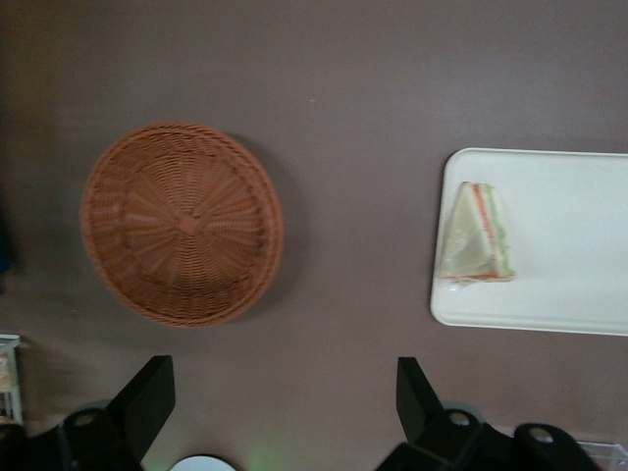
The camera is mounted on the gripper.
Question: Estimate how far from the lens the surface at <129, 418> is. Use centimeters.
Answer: 11.3 cm

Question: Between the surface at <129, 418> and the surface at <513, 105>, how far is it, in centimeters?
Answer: 57.4 cm

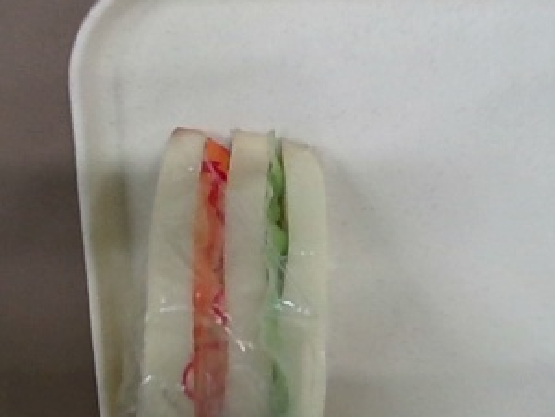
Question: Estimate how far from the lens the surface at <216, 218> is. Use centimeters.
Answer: 20.4 cm

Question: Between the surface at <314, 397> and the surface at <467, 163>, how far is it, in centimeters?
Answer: 8.9 cm

